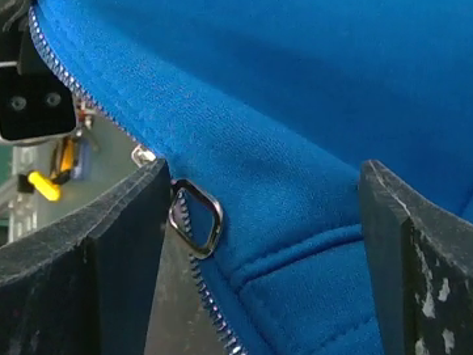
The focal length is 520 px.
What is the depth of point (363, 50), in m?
0.172
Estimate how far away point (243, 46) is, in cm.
15.8
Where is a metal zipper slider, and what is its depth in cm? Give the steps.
Pixel: (185, 191)
Endpoints: (192, 252), (199, 187)
Apparent span = sqrt((199 - 192)^2 + (252 - 187)^2) = 65 px
Actual span: about 1.6 cm
Depth = focal length * actual span / apparent span = 520 * 1.6 / 65 = 12.8 cm
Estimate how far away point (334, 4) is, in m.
0.169
